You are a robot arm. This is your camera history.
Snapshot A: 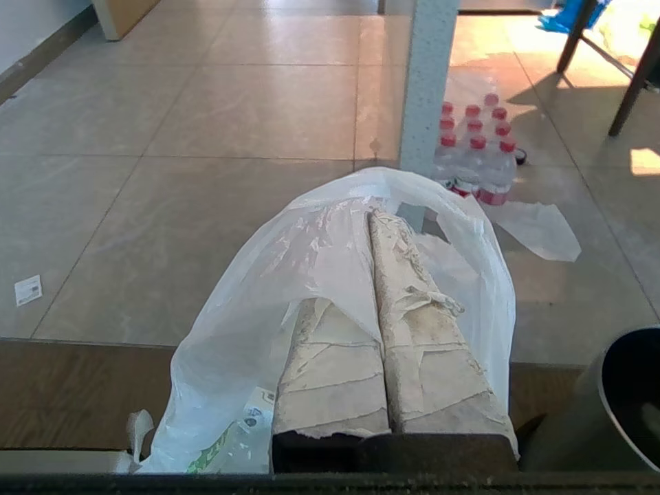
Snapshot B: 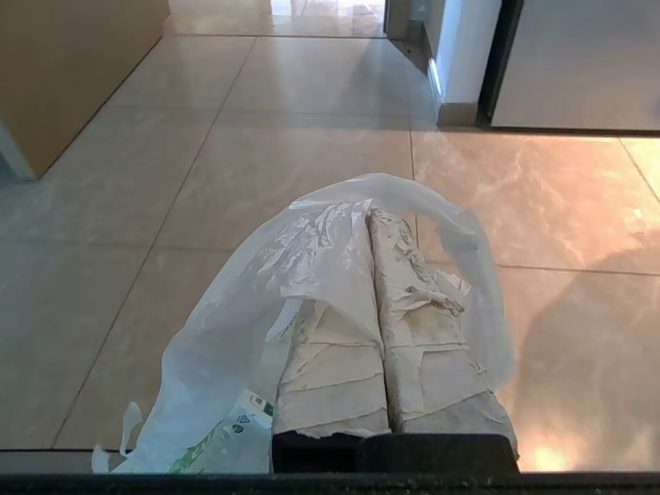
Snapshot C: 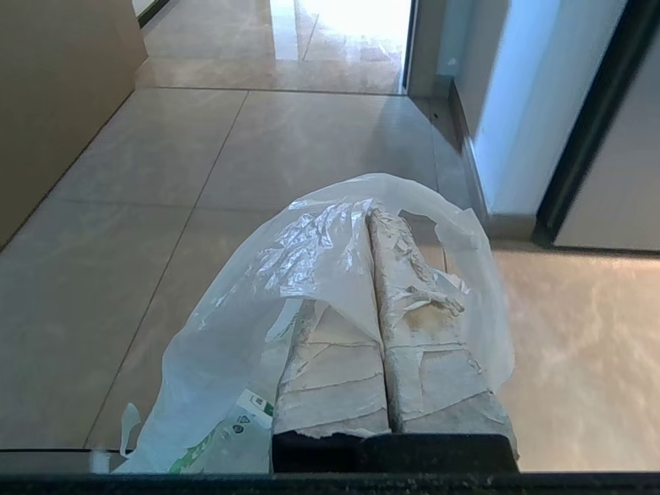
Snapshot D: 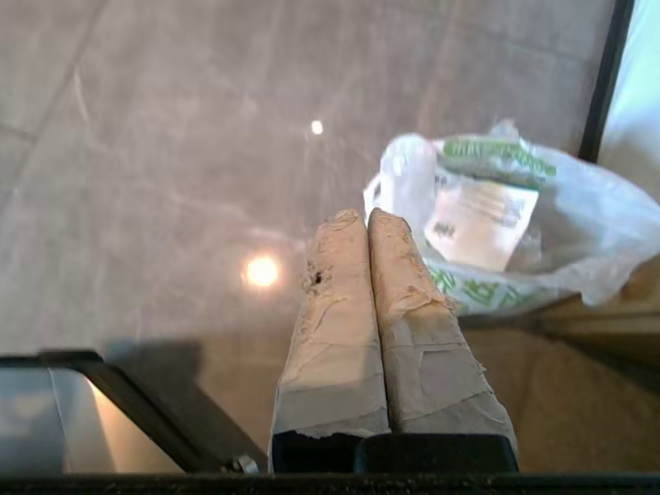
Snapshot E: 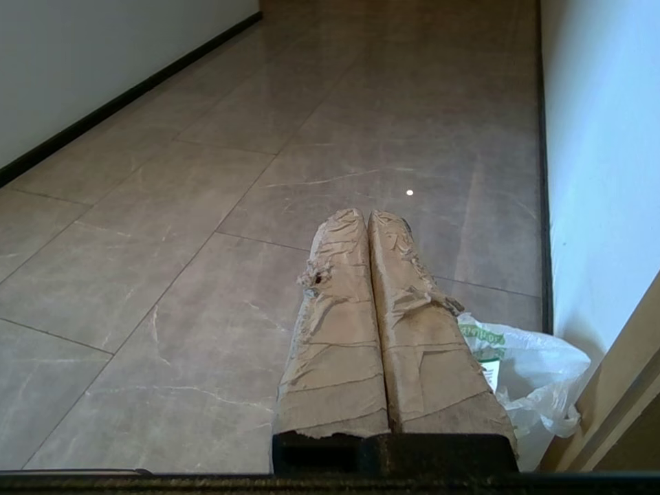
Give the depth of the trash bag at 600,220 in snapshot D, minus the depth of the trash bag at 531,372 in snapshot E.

-16.5 centimetres

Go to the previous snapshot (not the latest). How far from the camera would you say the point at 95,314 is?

63.0 centimetres

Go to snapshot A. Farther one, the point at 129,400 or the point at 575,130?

the point at 575,130

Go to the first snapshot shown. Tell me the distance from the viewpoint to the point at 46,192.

115.7 centimetres

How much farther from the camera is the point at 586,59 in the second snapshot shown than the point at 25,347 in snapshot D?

54.2 centimetres

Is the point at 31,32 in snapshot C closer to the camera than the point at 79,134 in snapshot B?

yep

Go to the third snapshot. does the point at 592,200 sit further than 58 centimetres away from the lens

yep

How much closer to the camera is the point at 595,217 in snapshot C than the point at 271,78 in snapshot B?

67.6 centimetres

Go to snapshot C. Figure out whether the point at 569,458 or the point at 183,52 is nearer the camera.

the point at 569,458

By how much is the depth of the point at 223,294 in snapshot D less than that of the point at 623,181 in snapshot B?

53.0 centimetres

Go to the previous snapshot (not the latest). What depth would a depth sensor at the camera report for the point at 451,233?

54.8 centimetres

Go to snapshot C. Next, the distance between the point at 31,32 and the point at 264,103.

64.8 centimetres

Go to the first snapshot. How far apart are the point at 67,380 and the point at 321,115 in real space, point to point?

100.4 centimetres

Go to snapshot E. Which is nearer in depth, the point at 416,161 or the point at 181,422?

the point at 181,422

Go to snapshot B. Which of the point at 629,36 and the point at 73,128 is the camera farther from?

the point at 73,128

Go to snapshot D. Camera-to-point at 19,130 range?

68.7 centimetres

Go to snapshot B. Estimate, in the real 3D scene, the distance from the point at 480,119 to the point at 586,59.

30.5 centimetres

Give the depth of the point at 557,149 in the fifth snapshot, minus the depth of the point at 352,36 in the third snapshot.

-66.6 centimetres

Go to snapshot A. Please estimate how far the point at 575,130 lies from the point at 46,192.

151.2 centimetres

